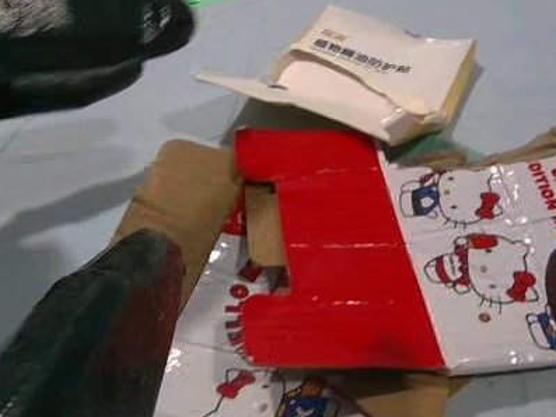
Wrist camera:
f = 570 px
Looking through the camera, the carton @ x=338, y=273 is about 17.3 cm away.
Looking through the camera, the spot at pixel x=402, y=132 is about 20.9 cm away.
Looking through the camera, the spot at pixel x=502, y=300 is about 16.8 cm away.
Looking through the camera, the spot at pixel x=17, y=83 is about 17.2 cm away.
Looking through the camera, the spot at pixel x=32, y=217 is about 24.4 cm away.
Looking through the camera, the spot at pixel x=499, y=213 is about 18.9 cm away.
